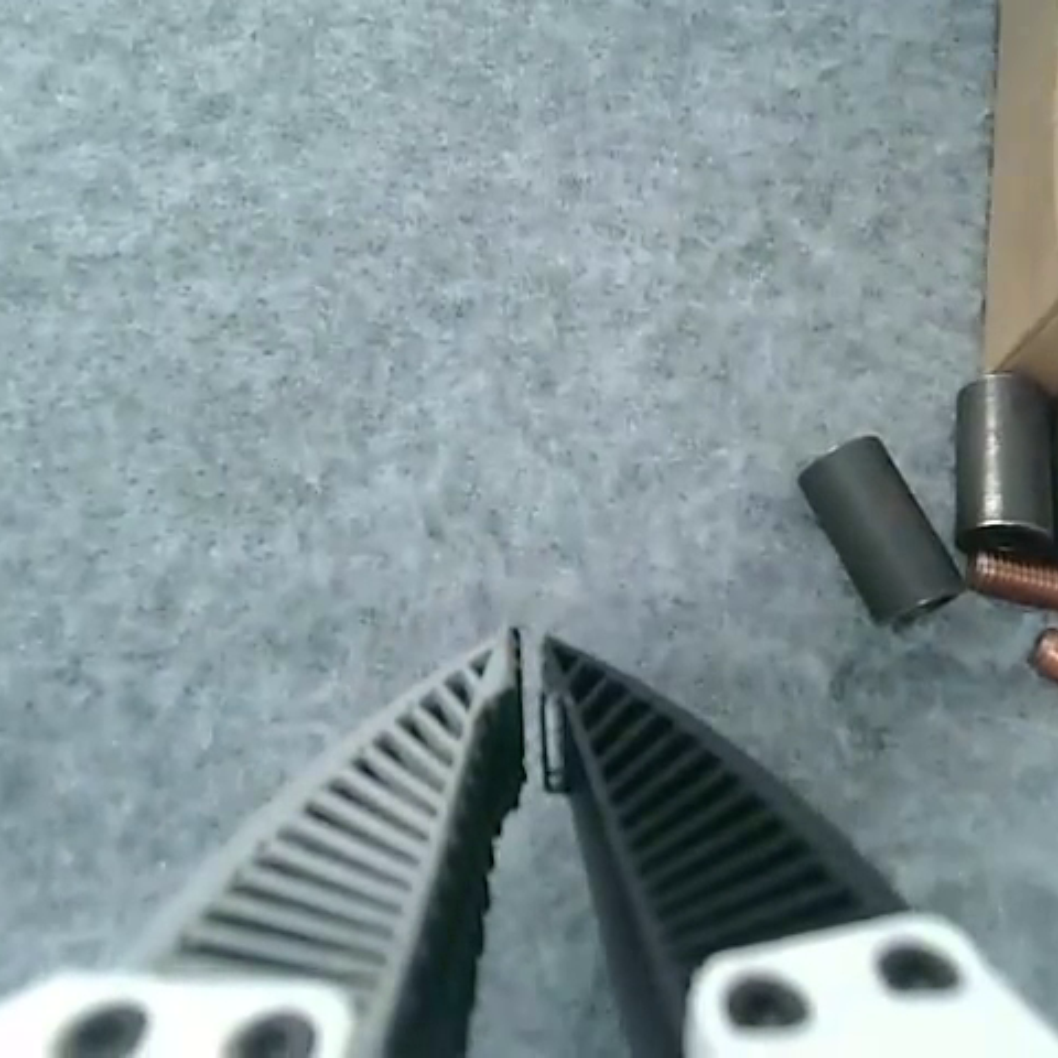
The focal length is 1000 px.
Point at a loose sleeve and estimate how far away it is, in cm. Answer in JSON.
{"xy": [878, 525], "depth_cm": 17.1}
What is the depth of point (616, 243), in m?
0.208
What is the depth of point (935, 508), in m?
0.199
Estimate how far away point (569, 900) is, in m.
0.160
